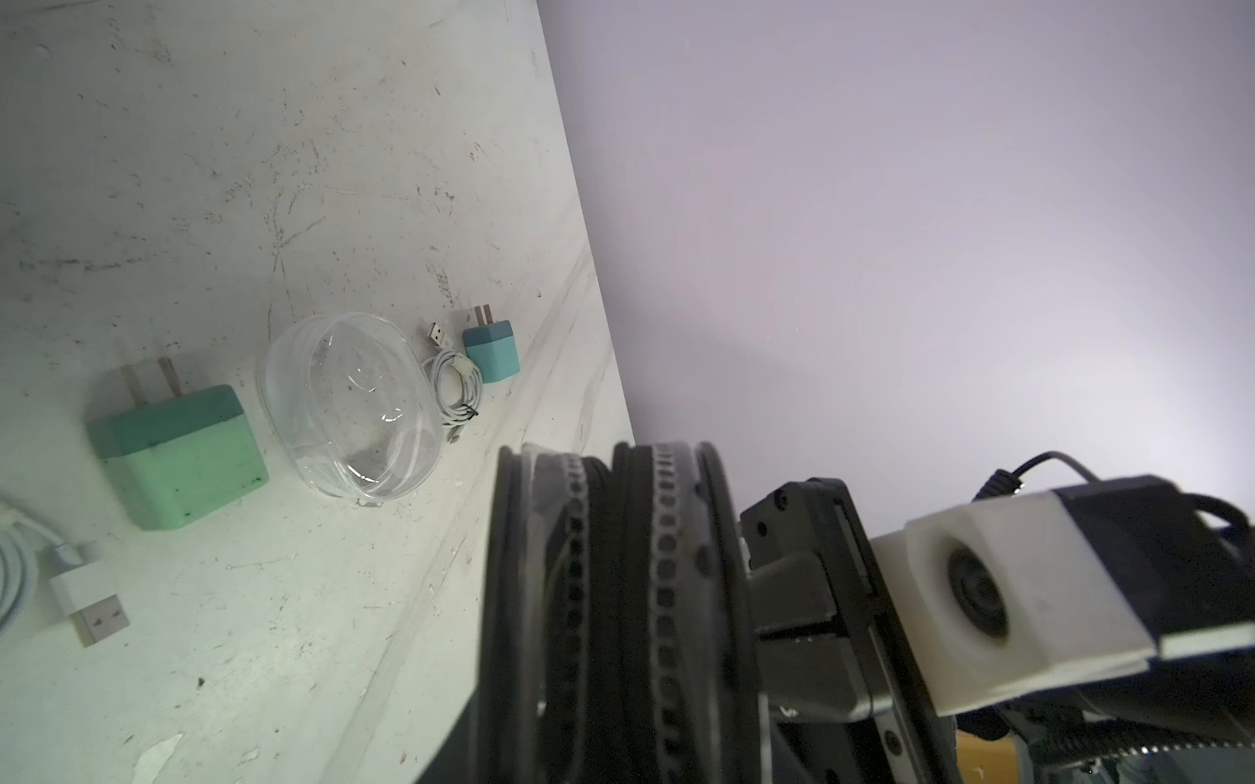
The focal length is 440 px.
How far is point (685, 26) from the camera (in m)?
0.610
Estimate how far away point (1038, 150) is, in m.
0.530
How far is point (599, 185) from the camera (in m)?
0.708
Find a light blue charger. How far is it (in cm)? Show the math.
Location: (493, 351)
Edges: (482, 306), (497, 381)
Span in pixels = sqrt((497 - 482)^2 + (381 - 306)^2) = 76 px
Actual span: about 6.4 cm
Depth = focal length * actual span / span in pixels = 440 * 6.4 / 76 = 37.1 cm
